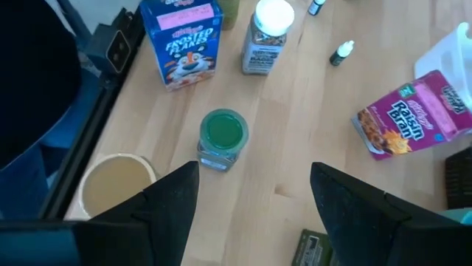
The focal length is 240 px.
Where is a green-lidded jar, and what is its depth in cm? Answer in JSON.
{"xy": [220, 137], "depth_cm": 21.6}
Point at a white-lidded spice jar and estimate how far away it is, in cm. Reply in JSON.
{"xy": [267, 33], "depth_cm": 27.2}
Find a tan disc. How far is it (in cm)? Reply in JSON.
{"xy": [118, 184], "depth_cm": 18.9}
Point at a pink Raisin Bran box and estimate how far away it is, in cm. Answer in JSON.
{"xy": [413, 114], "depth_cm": 26.1}
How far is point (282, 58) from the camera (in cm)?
37.8
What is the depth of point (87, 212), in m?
0.181
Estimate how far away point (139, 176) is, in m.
0.193
